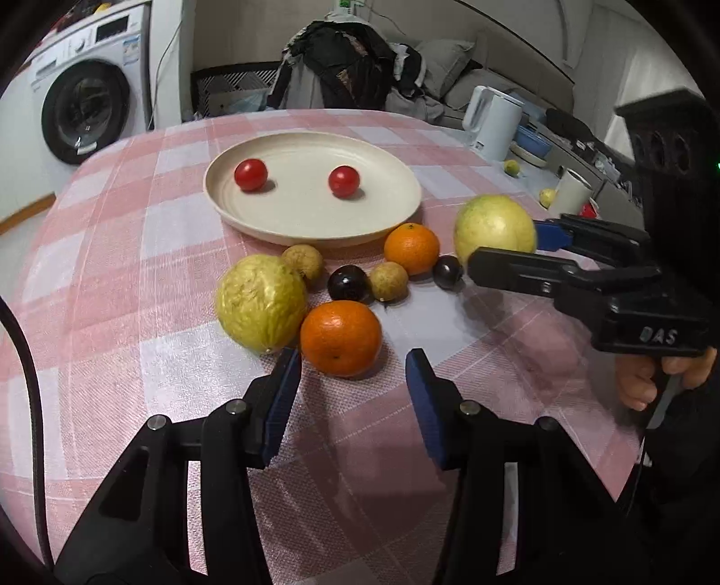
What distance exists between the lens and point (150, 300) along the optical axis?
14.7cm

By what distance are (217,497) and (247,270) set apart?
9.7 centimetres

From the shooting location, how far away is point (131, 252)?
0.549 ft

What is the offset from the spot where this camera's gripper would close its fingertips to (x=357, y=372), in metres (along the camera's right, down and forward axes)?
(0.003, 0.010, 0.001)

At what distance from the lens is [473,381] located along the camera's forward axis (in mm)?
151

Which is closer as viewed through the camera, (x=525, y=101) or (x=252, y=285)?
(x=252, y=285)

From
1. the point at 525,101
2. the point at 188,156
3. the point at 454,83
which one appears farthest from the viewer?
the point at 525,101

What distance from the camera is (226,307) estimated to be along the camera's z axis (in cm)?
11.5

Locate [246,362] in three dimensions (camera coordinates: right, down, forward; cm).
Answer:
(-5.7, 4.3, 13.8)

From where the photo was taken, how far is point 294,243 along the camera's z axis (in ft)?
0.572

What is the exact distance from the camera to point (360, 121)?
433mm

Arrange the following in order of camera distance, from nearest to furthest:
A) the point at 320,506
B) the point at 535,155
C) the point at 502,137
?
the point at 320,506 < the point at 502,137 < the point at 535,155

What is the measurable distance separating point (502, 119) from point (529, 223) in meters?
0.771

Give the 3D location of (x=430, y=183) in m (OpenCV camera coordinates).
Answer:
(0.094, -0.118, 0.309)

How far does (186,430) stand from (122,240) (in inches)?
7.73

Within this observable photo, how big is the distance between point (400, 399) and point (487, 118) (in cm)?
84.0

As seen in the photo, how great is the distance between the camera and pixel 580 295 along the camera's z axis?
8.2 centimetres

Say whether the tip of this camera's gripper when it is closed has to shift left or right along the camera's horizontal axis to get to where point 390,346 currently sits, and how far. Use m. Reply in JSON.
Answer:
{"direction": "right", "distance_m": 0.023}

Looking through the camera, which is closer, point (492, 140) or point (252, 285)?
point (252, 285)

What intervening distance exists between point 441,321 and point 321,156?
22.3cm

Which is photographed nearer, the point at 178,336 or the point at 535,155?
the point at 178,336

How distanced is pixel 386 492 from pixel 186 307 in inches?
6.07

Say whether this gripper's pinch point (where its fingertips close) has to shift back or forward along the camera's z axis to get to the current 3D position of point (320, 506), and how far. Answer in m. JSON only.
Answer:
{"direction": "back", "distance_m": 0.035}

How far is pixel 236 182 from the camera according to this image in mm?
219

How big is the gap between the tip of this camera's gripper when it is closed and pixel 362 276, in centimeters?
5.2

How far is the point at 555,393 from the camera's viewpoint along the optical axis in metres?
0.150

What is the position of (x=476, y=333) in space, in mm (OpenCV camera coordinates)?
(86, 35, 176)
